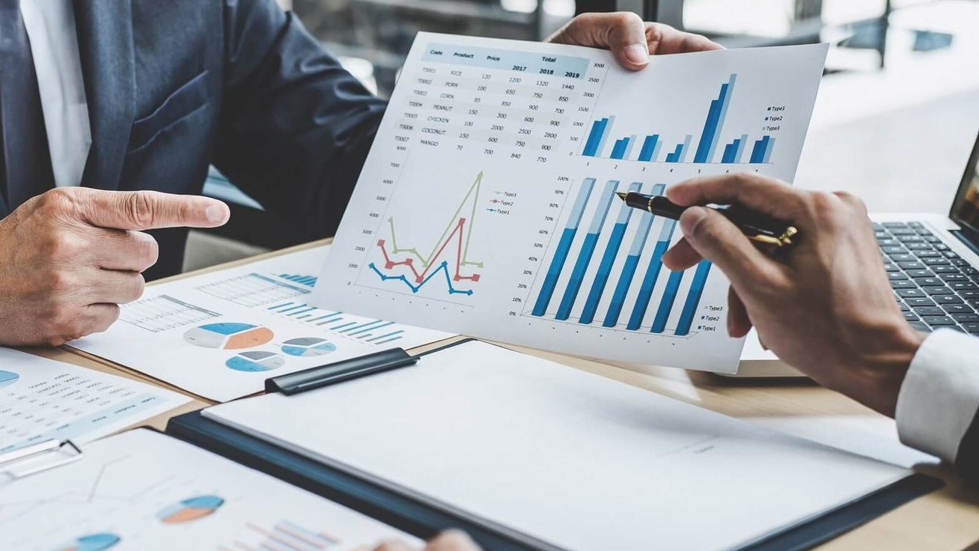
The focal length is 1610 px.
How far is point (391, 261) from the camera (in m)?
1.15
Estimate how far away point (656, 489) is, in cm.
82.3
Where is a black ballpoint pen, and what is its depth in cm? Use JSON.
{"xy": [733, 213], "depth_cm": 94.1}
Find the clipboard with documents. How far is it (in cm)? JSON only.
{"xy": [563, 472], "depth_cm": 84.1}
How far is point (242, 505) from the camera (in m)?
0.81
